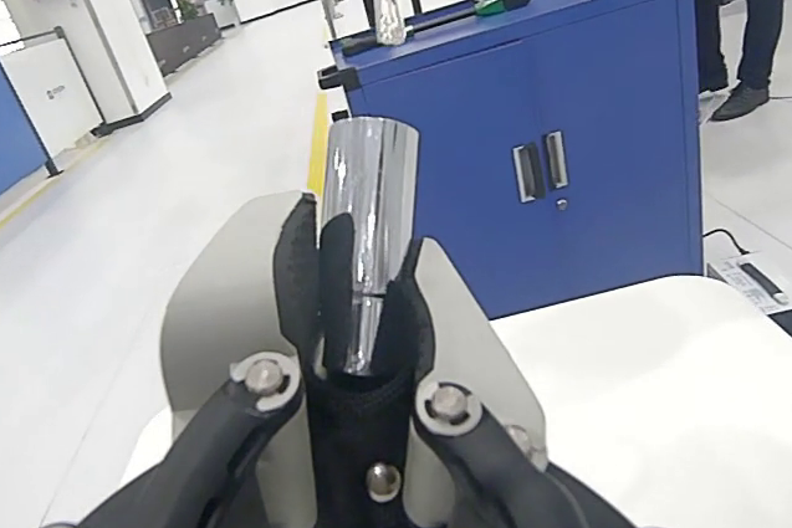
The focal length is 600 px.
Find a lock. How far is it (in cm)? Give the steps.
Location: (368, 211)
Edges: (356, 372), (373, 116)
Size in the image = √((373 - 356)² + (372 - 116)²) = 257 px
Real size ≈ 5.2 cm
Distance from the camera = focal length × real size / size in the image = 600 × 5.2 / 257 = 12.1 cm
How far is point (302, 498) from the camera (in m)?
0.09
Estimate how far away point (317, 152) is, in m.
3.47
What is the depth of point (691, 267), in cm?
123.6
